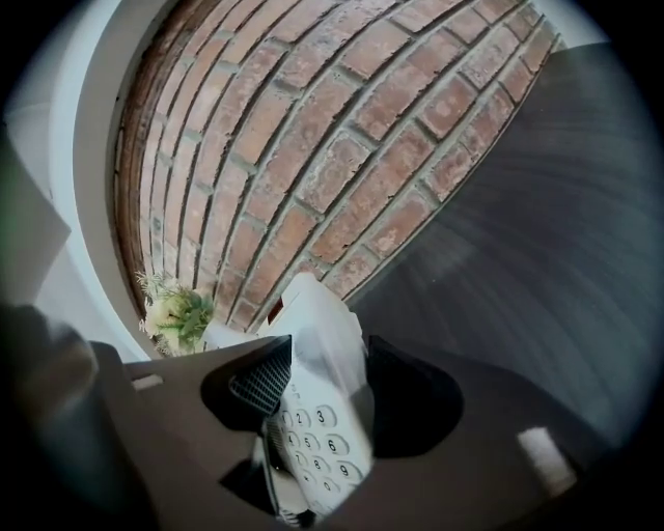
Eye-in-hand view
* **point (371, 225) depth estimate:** 22.4 cm
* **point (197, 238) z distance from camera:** 26.2 cm
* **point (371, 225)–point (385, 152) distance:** 10.2 cm
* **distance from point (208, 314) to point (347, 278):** 29.3 cm
